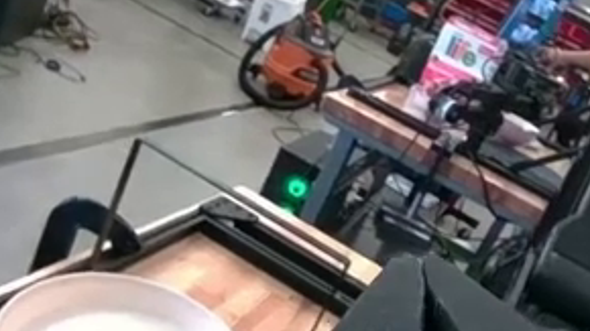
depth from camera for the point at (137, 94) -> 3.720 metres
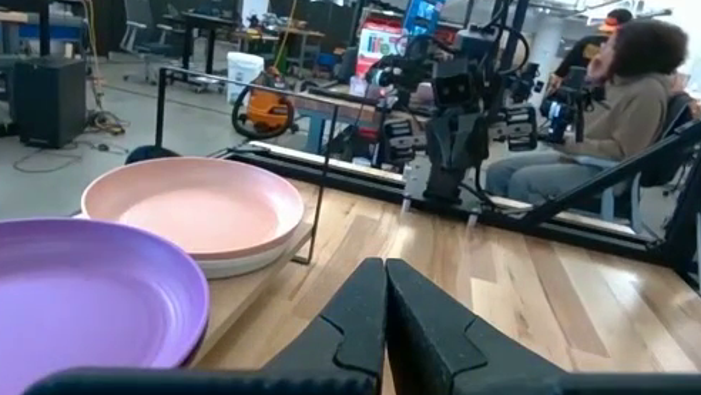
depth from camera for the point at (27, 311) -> 0.296 metres
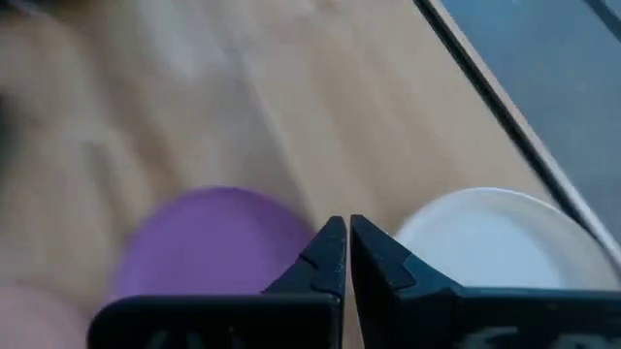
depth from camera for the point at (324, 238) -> 0.084 metres
